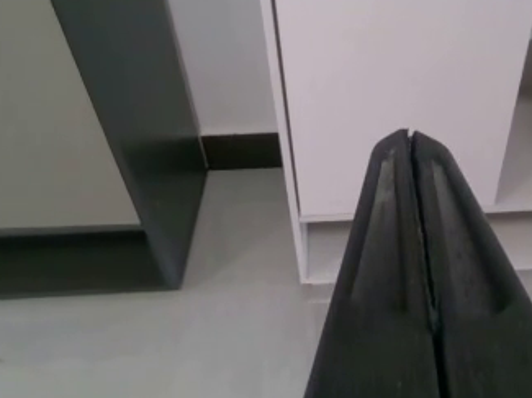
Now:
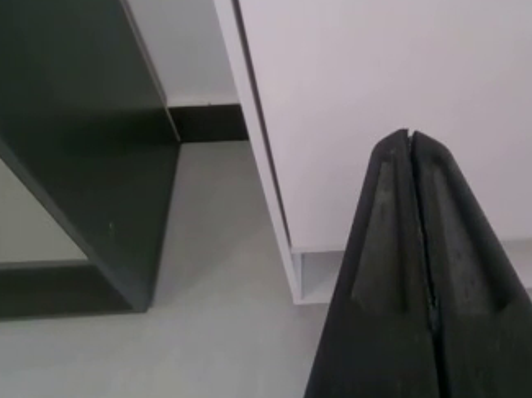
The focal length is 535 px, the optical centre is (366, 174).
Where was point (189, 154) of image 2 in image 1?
[214, 179]
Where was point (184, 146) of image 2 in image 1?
[210, 172]
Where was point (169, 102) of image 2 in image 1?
[202, 131]
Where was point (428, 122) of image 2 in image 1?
[403, 98]
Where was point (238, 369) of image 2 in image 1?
[254, 335]
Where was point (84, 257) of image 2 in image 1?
[141, 226]
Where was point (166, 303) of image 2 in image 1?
[193, 285]
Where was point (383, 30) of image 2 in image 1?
[369, 24]
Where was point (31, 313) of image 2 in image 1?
[82, 290]
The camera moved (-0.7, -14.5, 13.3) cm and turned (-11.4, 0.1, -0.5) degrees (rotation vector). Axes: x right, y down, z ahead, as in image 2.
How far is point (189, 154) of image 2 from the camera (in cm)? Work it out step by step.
In image 1: (214, 179)
Lens distortion: small
With the camera's turn undone = (214, 179) rotated by (11.4, -0.1, 0.5) degrees = (211, 70)
Shift in y = 70 - 154 = -84 px
Pixels from centre = 70 - 174 = -104 px
Depth = (focal length × move down - pixels from centre × move ahead) / shift = (535 × (-14.5) - (-104) × 13.3) / (-84) = (-7757.5 - (-1383.2)) / (-84) = -6374.3 / (-84) = 75.9 cm
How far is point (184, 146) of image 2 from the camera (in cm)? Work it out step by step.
In image 1: (210, 172)
Lens distortion: small
With the camera's turn undone = (210, 172) rotated by (11.4, -0.1, 0.5) degrees = (206, 63)
Shift in y = 63 - 146 = -83 px
Pixels from centre = 63 - 174 = -111 px
Depth = (focal length × move down - pixels from centre × move ahead) / shift = (535 × (-14.5) - (-111) × 13.3) / (-83) = (-7757.5 - (-1476.3)) / (-83) = -6281.2 / (-83) = 75.7 cm
